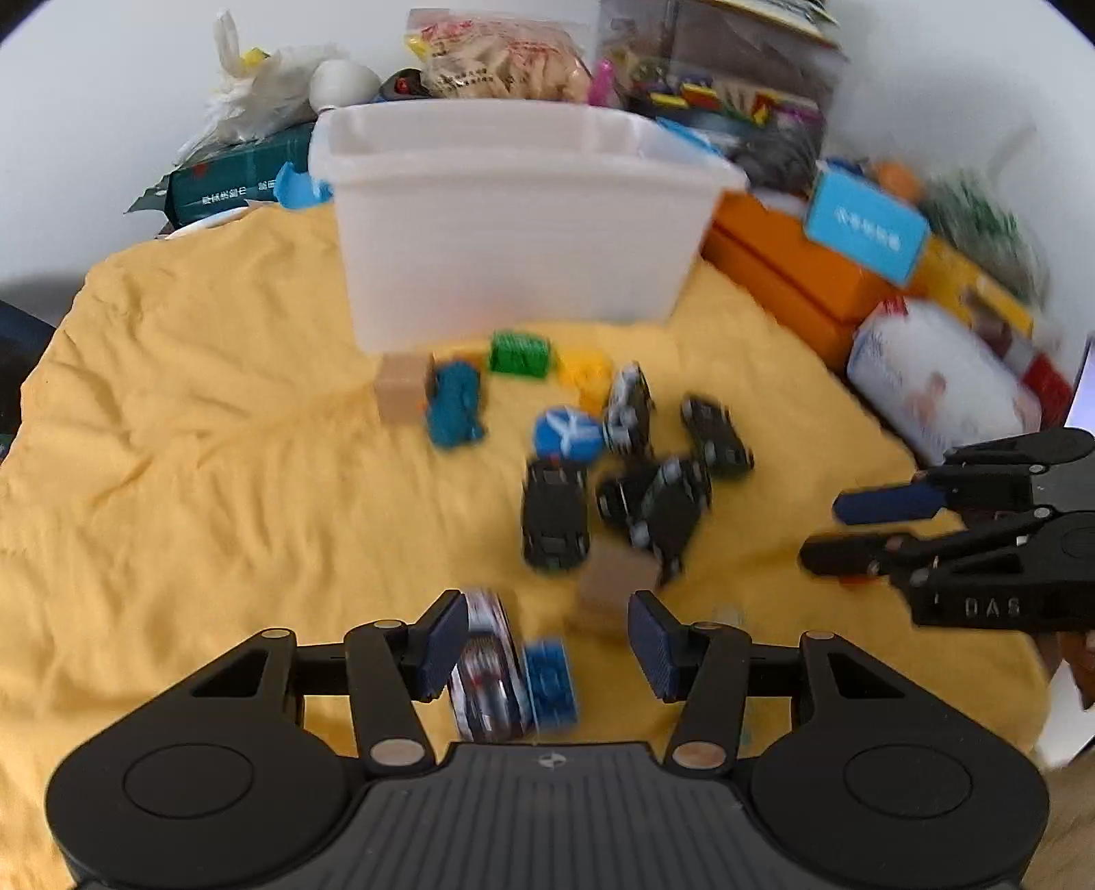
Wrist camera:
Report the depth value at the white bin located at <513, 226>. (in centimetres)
About 26.1 centimetres

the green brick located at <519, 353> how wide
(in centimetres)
About 2.7 centimetres

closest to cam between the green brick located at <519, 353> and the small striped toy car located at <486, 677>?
The small striped toy car

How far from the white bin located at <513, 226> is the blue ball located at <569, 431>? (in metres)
About 0.122 metres

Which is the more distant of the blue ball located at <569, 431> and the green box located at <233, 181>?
The green box

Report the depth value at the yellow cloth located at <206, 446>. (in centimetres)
About 22.7 centimetres

